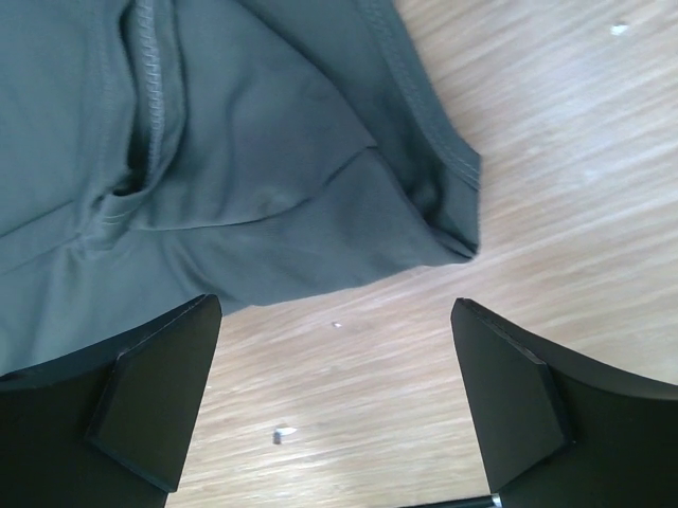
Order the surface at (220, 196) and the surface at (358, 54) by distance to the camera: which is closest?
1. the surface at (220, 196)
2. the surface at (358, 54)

2

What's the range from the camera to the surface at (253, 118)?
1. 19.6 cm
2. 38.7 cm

1

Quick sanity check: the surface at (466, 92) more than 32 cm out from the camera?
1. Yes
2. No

2

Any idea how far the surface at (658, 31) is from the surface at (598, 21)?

2.1 cm

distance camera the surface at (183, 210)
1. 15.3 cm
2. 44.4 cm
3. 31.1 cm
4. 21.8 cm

4

